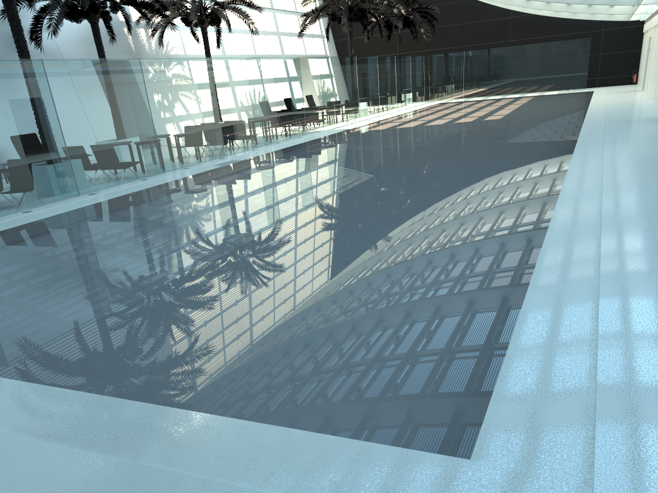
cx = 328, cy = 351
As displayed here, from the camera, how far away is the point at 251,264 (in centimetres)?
634

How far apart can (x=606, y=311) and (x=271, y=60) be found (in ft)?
57.6

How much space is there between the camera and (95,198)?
1180 centimetres

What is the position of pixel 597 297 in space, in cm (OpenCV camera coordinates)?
(215, -43, 449)

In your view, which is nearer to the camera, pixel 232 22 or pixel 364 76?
pixel 364 76

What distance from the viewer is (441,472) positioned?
274cm

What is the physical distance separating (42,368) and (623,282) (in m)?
4.72

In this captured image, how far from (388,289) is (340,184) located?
239 inches

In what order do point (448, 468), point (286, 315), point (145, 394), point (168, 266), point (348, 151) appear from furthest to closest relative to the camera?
point (348, 151) → point (168, 266) → point (286, 315) → point (145, 394) → point (448, 468)

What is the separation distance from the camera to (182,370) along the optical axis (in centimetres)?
405

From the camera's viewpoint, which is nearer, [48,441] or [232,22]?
[48,441]

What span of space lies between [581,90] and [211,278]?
110ft

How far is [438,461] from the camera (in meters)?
2.83

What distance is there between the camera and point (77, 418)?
11.6 feet

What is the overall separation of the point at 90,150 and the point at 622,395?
1232 cm

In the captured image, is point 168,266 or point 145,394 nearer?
point 145,394

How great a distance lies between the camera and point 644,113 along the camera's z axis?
56.2 feet

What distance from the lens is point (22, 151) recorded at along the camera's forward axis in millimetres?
10812

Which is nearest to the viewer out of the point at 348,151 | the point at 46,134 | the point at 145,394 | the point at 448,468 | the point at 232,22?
the point at 448,468

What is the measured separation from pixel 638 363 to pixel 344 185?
796 cm

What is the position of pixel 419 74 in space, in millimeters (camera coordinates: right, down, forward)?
(5398, -16550, 33497)

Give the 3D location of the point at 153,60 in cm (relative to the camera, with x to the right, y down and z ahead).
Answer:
(-430, -710, 1370)

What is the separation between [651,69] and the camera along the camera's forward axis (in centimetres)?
2397
